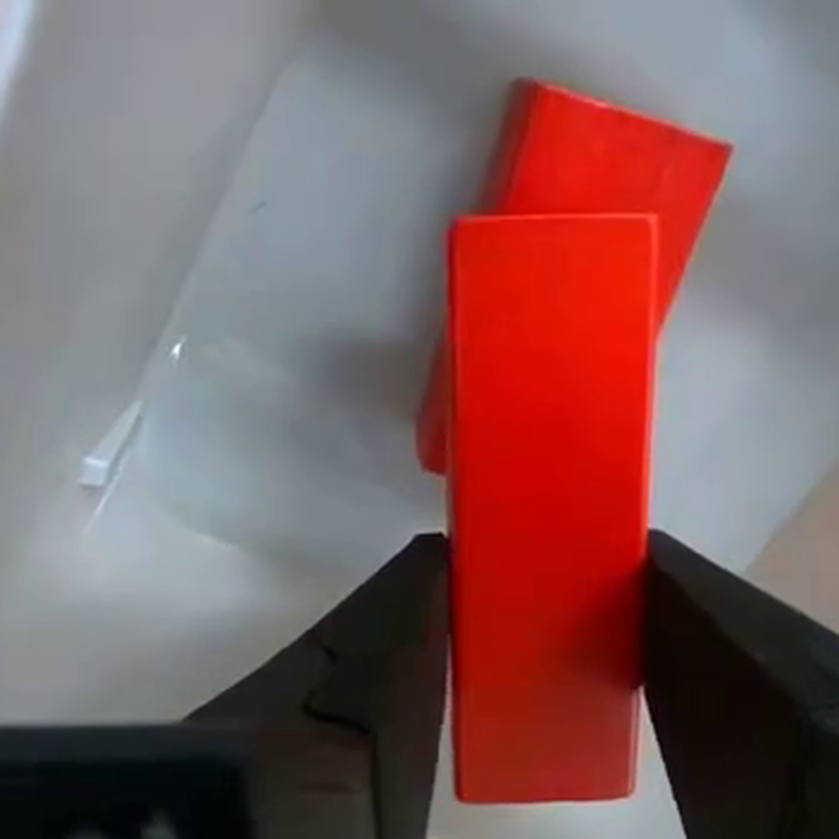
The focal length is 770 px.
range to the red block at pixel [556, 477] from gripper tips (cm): 2.2
